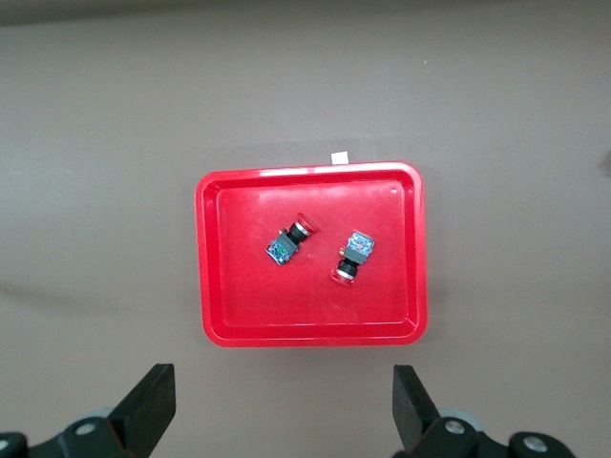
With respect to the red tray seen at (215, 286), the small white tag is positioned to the right in the frame.
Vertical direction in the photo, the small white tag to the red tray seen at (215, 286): down.
